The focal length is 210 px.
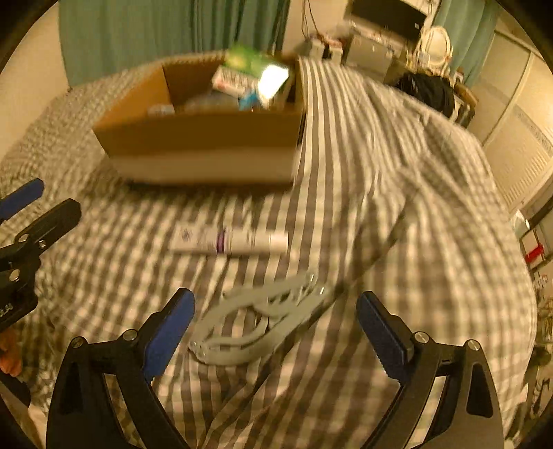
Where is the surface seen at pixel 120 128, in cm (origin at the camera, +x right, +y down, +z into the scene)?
(-14.7, -9.8, 14.4)

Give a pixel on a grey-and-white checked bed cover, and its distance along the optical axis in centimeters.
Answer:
(414, 207), 18.9 centimeters

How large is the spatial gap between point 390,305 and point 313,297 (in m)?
0.065

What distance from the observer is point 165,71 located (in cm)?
23.4

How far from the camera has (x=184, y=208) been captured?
22.3 cm

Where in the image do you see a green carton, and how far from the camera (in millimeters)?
(252, 69), 199 millimeters

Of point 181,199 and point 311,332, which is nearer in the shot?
point 311,332

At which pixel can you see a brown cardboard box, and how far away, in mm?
[207,137], 165 mm

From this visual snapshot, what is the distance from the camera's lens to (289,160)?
19.4cm

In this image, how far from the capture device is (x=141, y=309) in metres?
0.159

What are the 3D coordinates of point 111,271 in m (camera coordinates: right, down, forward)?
(-0.165, 0.039, 0.165)

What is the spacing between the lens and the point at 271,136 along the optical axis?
0.551ft

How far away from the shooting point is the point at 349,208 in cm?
20.9

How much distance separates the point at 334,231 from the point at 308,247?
30 millimetres

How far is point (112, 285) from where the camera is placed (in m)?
0.160

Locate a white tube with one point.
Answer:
(231, 239)

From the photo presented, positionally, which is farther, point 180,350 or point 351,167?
point 351,167

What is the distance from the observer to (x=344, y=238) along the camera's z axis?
7.75 inches

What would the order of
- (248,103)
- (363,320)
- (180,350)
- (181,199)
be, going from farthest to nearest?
(181,199)
(248,103)
(180,350)
(363,320)

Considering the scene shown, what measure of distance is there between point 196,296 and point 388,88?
0.746 metres

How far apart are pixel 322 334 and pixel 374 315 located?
3.09 inches
